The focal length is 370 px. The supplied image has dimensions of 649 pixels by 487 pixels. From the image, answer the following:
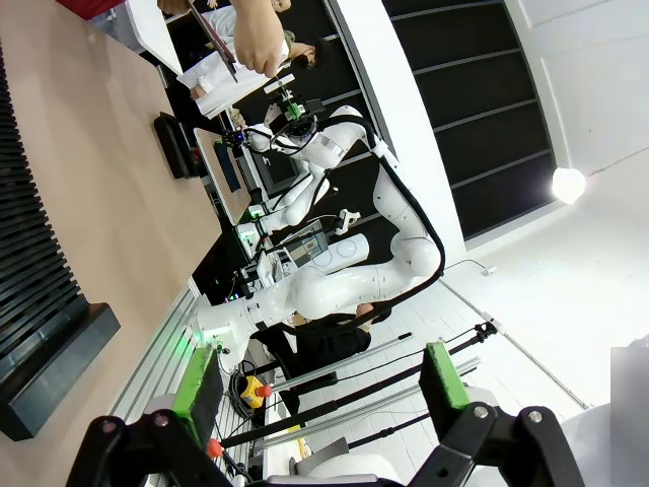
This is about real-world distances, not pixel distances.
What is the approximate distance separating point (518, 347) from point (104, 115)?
12.245ft

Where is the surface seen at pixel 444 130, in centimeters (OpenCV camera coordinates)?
(183.5, -181.0, 521.4)

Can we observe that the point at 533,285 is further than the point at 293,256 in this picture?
Yes

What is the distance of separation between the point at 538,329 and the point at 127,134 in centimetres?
388.5

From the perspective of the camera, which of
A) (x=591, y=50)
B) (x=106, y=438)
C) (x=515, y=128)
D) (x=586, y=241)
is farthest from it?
(x=515, y=128)

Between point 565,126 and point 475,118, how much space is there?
5.244ft

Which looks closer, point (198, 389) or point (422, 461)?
point (198, 389)

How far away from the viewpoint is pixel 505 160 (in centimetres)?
546.1

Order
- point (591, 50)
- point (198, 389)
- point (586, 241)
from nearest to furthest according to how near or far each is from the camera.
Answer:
point (198, 389) → point (591, 50) → point (586, 241)

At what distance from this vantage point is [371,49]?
4535 mm

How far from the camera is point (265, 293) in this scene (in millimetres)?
1046

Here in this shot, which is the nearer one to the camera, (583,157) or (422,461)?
(422,461)

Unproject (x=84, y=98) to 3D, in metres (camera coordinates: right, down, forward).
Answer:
(-0.396, -0.248, 0.481)

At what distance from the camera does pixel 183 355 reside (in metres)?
0.844

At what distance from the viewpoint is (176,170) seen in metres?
0.852

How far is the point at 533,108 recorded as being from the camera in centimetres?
523.3

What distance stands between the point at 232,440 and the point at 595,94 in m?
5.696

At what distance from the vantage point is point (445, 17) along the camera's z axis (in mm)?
4661

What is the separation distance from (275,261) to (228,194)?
2.660 feet

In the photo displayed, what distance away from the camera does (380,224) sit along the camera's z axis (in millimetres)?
5558

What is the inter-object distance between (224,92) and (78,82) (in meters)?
1.891

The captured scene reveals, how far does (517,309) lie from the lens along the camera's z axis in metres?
3.756

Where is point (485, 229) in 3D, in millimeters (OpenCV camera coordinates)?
(2695, -324, 5763)
